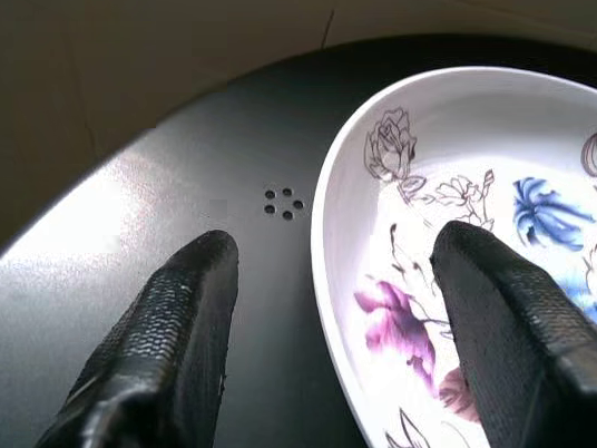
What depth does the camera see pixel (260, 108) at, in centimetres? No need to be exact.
Estimated at 22cm.
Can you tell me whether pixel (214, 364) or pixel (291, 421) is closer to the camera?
I'd say pixel (214, 364).
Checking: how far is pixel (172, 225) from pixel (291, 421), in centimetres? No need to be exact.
My estimate is 8cm.
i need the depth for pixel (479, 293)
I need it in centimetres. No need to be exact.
Pixel (479, 293) sits about 8cm away.
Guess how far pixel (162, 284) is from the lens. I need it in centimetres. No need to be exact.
That's 7cm.
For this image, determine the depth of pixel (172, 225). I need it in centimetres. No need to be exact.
17cm, roughly.
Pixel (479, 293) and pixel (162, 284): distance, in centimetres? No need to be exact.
Straight line: 5cm.
